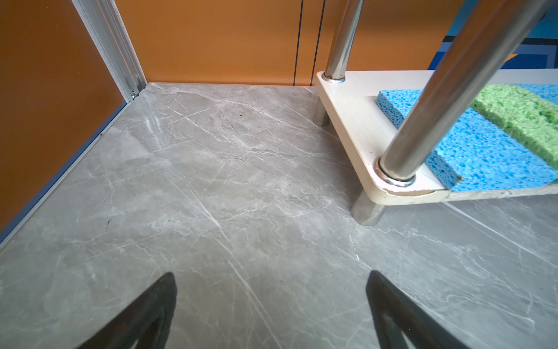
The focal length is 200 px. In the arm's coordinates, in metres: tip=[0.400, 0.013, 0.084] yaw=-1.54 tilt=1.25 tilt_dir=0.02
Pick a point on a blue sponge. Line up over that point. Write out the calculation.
Blue sponge: pixel (471, 144)
Going straight down, the gripper lands at: (267, 317)
Offset right in the image ≈ 0.159 m
Offset up in the image ≈ 0.089 m
Image right, in the arm's axes = (cos(yaw), sin(yaw)) = (cos(-1.54), sin(-1.54)) = (0.031, -1.000)
Image up, in the arm's axes = (-sin(yaw), cos(yaw)) = (1.000, 0.031)
Move = offset right × image right + offset up × image up = 0.159 × (0.031, -1.000) + 0.089 × (1.000, 0.031) = (0.094, -0.156) m
Goal = tip + move = (0.400, 0.013) + (0.094, -0.156) = (0.494, -0.143) m
Length of the move = √(0.094² + (-0.156)²) = 0.182 m
Lined up already (within 0.02 m)? 0.182 ≥ 0.02, so no
